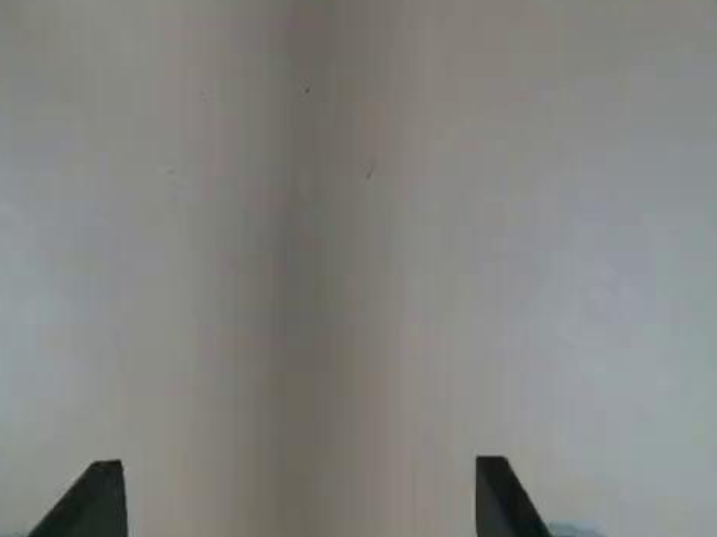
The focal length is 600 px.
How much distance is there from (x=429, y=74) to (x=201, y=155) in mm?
234

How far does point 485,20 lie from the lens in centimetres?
55.7

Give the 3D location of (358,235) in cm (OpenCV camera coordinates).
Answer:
(-0.1, -3.3, 59.5)

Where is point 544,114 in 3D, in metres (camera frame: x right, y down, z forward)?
(0.179, -0.149, 0.576)

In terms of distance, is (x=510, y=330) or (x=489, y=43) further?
(x=510, y=330)

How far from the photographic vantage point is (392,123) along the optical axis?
57.5 cm

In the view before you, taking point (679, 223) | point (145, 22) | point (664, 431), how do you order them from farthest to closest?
point (664, 431) → point (679, 223) → point (145, 22)

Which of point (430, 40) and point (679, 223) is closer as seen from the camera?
point (430, 40)

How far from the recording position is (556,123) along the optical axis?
57.7cm

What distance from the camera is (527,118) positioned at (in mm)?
576

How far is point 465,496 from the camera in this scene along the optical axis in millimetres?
653

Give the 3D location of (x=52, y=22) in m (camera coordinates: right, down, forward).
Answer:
(-0.293, -0.236, 0.550)

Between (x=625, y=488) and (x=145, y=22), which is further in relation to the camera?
(x=625, y=488)

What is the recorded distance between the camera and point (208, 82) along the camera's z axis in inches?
22.20

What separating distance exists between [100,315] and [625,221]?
541 mm

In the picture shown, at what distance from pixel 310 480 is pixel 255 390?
0.12m

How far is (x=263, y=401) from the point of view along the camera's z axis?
628 mm

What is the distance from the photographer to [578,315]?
24.23 inches

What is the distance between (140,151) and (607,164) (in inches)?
18.07

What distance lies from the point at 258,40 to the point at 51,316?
1.157 feet

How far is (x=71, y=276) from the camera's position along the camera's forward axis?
0.60 m

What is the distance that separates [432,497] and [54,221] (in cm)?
49.2

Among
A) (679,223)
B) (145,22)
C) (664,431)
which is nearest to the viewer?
(145,22)
